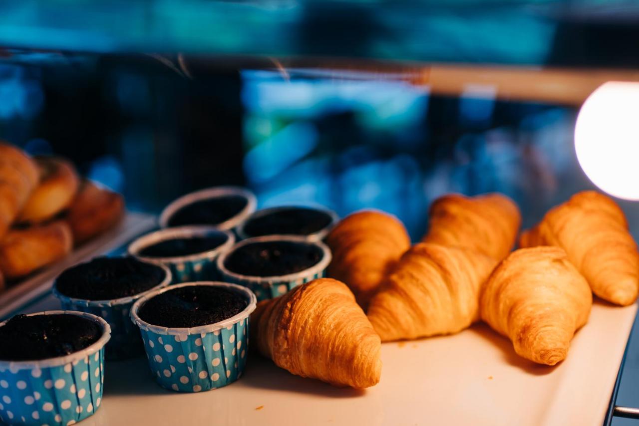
Would the croissant at 319,334 go between two walls 8 cm apart? Answer in JSON.
=> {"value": true}
With the gripper opened to 3 cm, will the blue polka dot cupcake liner at 197,346 fit between the fingers? Answer in JSON.
=> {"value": false}
Looking at this picture, how long is the chocolate muffin at 109,278 in centimeters? Answer in JSON.
=> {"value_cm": 6.9}
